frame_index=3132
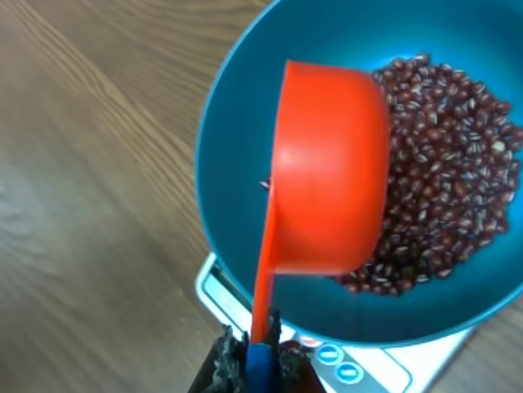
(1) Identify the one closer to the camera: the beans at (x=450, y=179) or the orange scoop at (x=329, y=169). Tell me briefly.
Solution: The orange scoop sits closer.
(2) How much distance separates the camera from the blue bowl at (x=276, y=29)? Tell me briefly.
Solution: It's about 9.3 inches away.
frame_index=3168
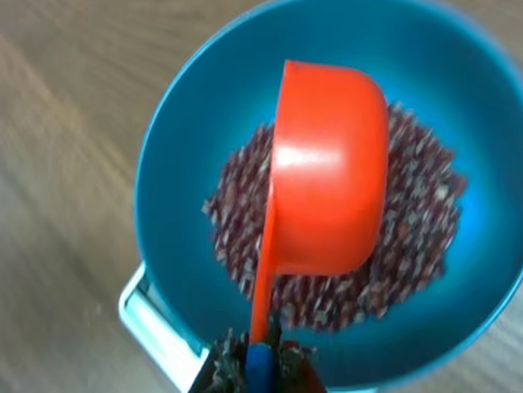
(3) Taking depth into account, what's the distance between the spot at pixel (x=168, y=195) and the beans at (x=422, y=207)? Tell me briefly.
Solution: roughly 4.9 inches
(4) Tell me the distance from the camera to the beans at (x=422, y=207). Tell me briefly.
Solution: 9.0 inches or so.
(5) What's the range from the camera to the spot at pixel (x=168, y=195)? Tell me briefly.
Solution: Around 9.2 inches.
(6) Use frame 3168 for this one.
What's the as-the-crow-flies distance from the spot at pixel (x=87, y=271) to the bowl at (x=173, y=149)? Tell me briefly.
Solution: Somewhere around 6.1 inches.
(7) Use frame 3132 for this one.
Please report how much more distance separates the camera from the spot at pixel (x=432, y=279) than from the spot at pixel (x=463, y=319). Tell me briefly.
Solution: It's 2.3 inches farther away.
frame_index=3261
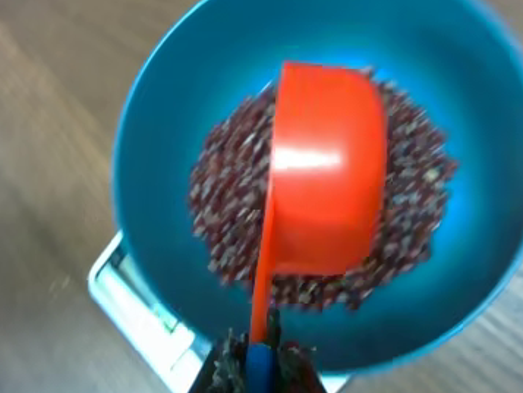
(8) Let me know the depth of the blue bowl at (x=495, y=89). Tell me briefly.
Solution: 7.3 inches, roughly.
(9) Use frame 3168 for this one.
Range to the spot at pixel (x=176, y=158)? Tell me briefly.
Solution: Depth: 9.3 inches.
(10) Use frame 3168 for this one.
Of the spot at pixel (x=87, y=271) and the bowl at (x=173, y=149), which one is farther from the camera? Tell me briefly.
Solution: My answer is the spot at pixel (x=87, y=271).
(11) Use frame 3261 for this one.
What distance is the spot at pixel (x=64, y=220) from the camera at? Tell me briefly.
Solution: It's 12.9 inches away.
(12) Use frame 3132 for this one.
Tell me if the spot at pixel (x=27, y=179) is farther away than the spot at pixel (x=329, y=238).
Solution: yep
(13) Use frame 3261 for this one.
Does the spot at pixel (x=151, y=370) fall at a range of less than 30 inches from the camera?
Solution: yep
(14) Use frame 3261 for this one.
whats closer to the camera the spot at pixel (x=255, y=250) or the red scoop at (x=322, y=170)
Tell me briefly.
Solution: Looks like the red scoop at (x=322, y=170).
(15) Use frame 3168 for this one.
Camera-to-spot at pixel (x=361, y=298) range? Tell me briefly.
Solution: Estimated at 9.0 inches.
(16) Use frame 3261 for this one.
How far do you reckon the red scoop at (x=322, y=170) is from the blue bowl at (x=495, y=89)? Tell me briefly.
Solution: About 3.5 inches apart.
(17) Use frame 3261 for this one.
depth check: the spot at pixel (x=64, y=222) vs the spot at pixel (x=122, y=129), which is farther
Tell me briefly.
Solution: That would be the spot at pixel (x=64, y=222).
